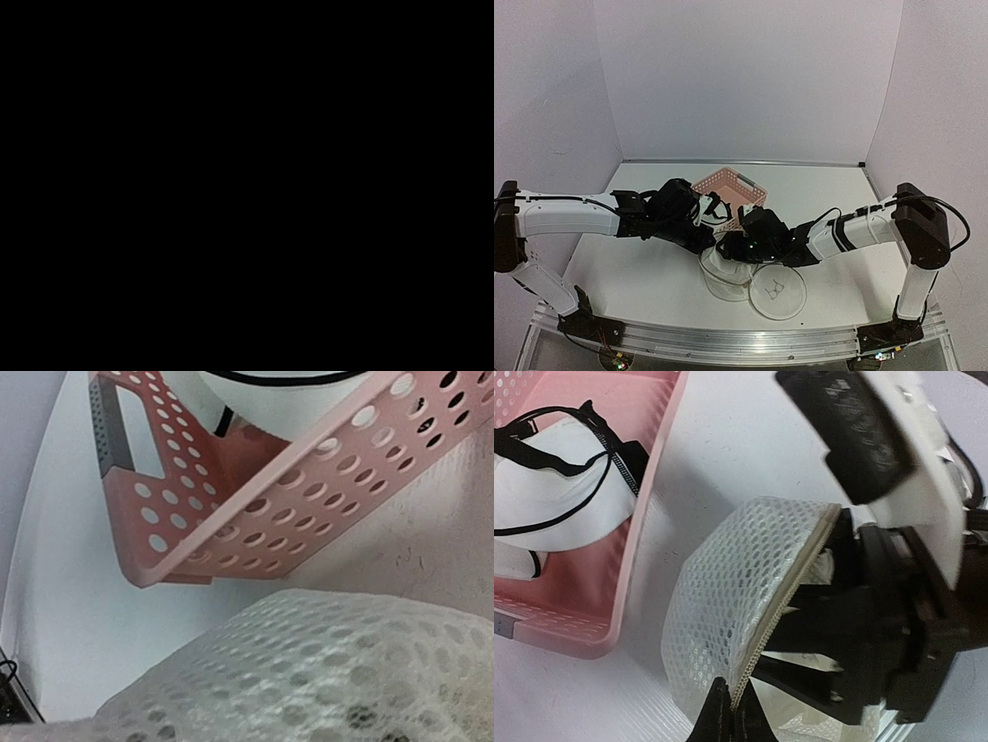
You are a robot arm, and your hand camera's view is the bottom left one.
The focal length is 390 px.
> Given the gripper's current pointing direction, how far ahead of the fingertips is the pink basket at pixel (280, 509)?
5.9cm
